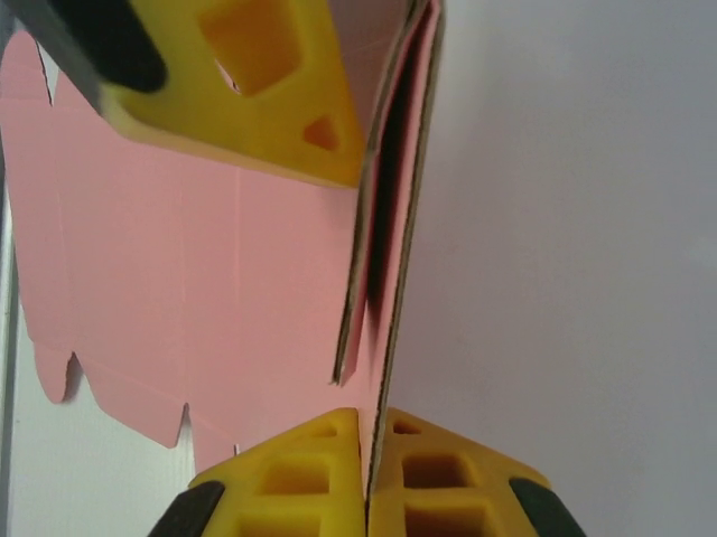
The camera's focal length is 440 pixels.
Report the depth value at point (x=531, y=399).
Answer: 22.6 cm.
Point (x=658, y=312) — depth?
Answer: 22.1 cm.
How far is point (x=574, y=396) from me, looking through this camera?
Answer: 22.3 cm.
Tell me the distance between point (x=537, y=212) and point (x=574, y=396).
Answer: 9.8 cm.
Could you tell me how far apart point (x=658, y=312) and point (x=531, y=399) really are?
Answer: 7.8 cm.
How far into the scene is point (x=642, y=222), counting from the camera?
Answer: 22.6 cm.
